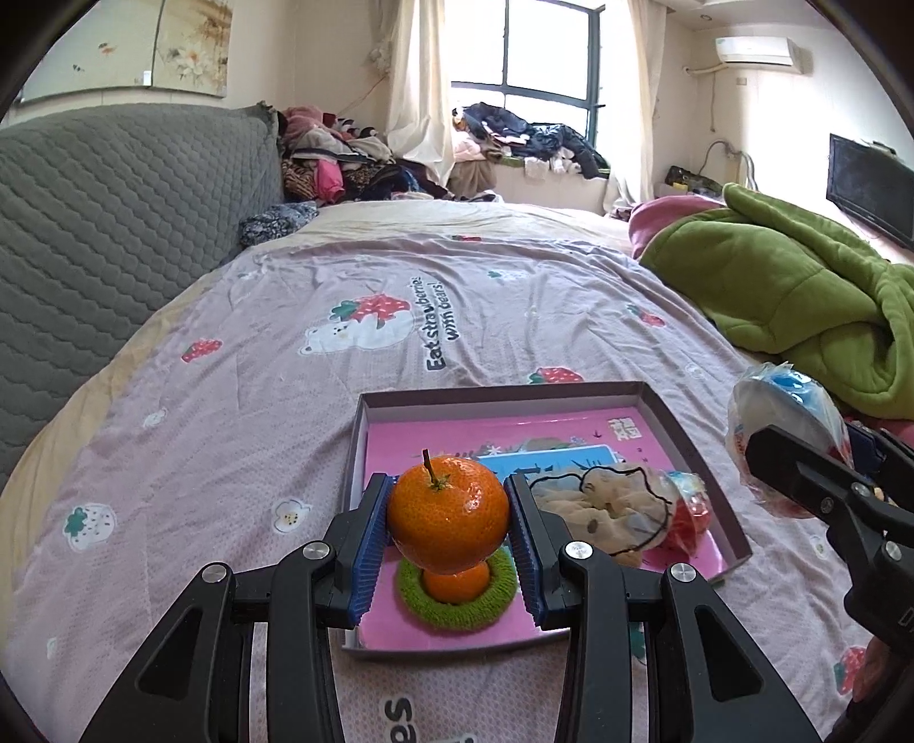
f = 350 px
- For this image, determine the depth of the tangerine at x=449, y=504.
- 9.6 cm.
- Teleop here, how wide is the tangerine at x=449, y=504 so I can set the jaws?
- 3.6 cm.
